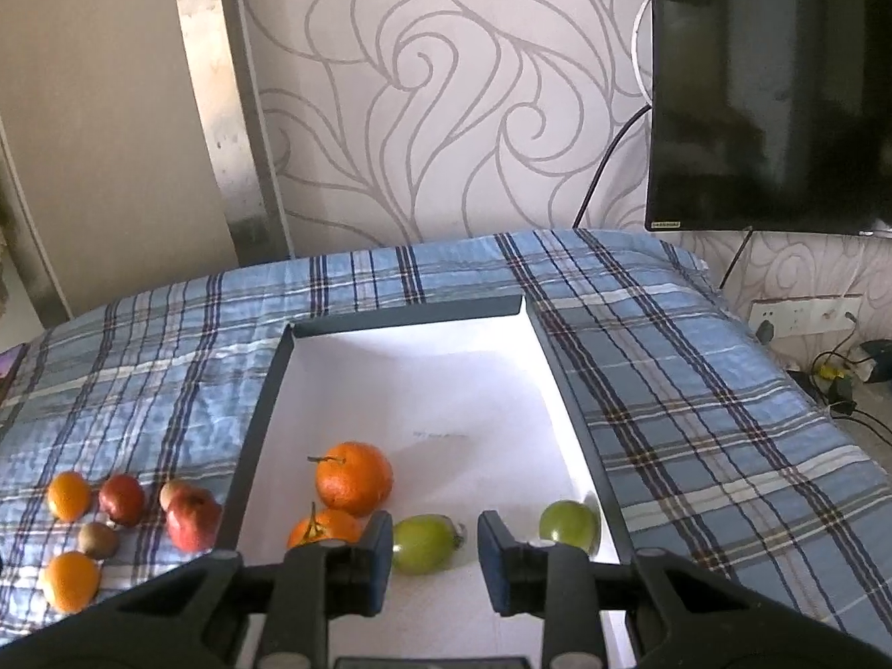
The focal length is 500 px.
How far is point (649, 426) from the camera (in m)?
0.286
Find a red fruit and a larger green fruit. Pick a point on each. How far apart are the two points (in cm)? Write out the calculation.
Red fruit: at (195, 513), depth ≈ 23.3 cm
Larger green fruit: at (425, 540), depth ≈ 21.2 cm
Offset across the image ≈ 12.0 cm
Depth offset = 23.3 − 21.2 = 2.1 cm
Total distance = √(offset across the image² + depth offset²) = √(12.0² + 2.1²) = 12.2 cm
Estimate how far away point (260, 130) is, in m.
0.492
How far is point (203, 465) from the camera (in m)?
0.298
